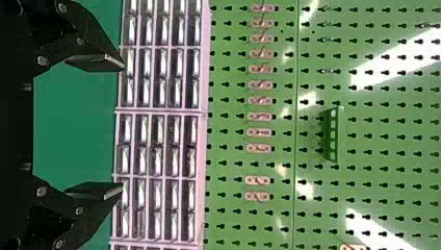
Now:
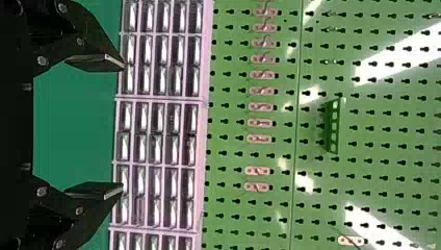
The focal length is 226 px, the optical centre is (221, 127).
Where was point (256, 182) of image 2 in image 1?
[256, 192]
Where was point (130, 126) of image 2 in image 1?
[130, 138]
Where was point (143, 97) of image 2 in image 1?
[142, 109]
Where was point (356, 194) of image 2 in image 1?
[356, 201]
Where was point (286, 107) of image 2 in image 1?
[285, 116]
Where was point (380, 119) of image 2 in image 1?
[377, 126]
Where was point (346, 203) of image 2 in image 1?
[347, 211]
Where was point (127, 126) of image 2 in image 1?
[127, 139]
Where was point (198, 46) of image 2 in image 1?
[197, 58]
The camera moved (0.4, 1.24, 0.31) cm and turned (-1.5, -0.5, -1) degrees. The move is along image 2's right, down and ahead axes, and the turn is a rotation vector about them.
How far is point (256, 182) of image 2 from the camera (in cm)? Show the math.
Match in image 1: (256, 192)
Lens distortion: small
Corrected for the turn = (256, 192) rotated by (1.5, 0.5, 1) degrees = (257, 186)
Disparity in y = 186 − 182 = 4 px, too small to triangulate
Estimated depth ≈ 70.0 cm
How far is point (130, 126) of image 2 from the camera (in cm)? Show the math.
Match in image 1: (130, 138)
Lens distortion: small
Corrected for the turn = (130, 138) rotated by (1.5, 0.5, 1) degrees = (132, 130)
Disparity in y = 130 − 126 = 4 px, too small to triangulate
Estimated depth ≈ 56.6 cm
